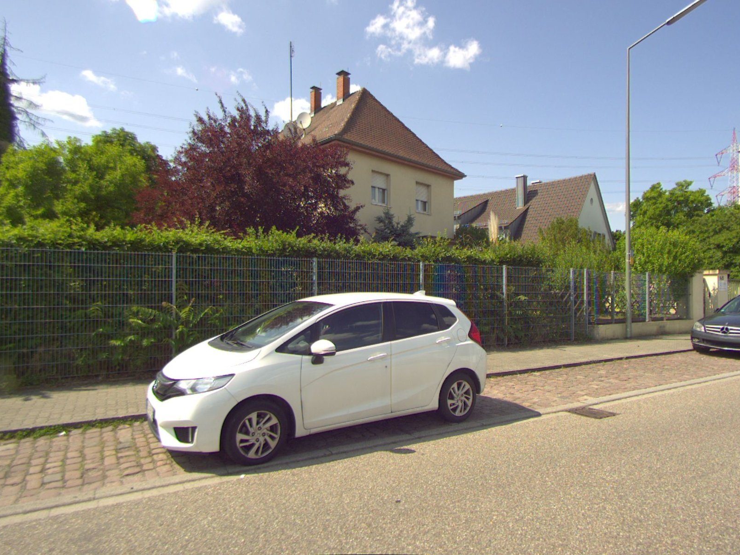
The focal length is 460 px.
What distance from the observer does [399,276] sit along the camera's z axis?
399 inches

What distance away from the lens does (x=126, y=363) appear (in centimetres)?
723

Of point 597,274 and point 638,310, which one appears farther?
point 638,310

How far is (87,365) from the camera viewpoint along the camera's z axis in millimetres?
7046

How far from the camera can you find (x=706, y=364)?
9009 mm

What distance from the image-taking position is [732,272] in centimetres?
2193

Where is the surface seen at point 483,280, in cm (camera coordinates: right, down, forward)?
(287, 7, 1153)

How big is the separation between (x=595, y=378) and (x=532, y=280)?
19.5 ft

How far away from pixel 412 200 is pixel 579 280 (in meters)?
10.5

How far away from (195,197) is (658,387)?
11.4 metres

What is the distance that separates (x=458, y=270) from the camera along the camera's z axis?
11892 mm

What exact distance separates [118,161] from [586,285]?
775 inches

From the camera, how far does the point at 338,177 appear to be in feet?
46.1

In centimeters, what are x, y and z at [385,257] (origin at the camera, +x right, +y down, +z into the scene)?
(33, -42, 998)

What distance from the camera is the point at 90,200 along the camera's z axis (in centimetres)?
1891

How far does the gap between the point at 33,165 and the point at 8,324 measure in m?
15.2

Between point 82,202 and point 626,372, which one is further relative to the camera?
point 82,202

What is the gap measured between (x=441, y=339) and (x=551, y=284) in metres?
8.97

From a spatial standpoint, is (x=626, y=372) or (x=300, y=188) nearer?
(x=626, y=372)

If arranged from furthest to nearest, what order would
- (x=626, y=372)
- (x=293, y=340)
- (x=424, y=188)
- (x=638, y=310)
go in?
(x=424, y=188) → (x=638, y=310) → (x=626, y=372) → (x=293, y=340)

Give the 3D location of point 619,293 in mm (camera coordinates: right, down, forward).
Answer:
(9083, 570, 16515)

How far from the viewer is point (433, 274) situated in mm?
10778

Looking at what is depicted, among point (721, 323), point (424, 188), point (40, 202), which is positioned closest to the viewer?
point (721, 323)
